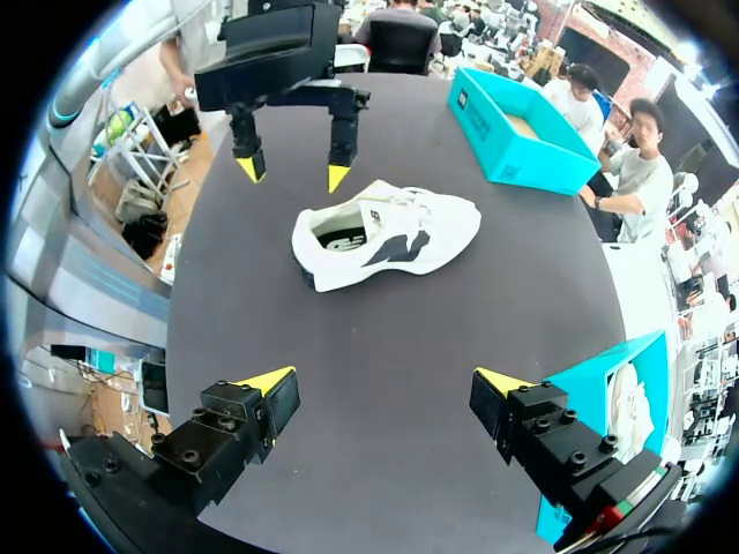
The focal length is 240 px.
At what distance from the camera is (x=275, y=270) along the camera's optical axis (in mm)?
354

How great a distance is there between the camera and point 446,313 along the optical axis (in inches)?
13.93

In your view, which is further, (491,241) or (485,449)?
(491,241)

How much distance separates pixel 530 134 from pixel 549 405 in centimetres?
82.9

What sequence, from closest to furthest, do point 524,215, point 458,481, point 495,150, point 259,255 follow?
1. point 458,481
2. point 259,255
3. point 495,150
4. point 524,215

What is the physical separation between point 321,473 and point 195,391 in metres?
0.234

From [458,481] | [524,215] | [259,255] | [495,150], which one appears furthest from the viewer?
[524,215]

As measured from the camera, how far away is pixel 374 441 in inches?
11.13

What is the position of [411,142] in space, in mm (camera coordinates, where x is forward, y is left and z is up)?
(484, -59, 321)

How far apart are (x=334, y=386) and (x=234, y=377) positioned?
0.506ft

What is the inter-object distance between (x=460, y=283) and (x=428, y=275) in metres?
0.052

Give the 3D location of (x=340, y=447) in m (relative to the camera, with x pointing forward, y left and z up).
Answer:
(0.275, 0.062, -0.224)

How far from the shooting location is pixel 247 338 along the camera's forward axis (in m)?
0.314

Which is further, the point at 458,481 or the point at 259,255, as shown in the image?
the point at 259,255

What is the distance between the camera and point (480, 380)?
100 millimetres

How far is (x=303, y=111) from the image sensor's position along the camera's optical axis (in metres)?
0.514

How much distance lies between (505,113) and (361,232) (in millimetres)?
708

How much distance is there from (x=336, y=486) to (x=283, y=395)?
0.291 meters

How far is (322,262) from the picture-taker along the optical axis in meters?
0.288

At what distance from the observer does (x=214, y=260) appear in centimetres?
35.1

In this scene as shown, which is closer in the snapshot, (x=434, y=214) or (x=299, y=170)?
(x=434, y=214)

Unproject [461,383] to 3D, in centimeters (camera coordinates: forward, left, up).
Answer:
(31.9, -10.9, -14.4)

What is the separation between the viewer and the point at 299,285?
0.350 m
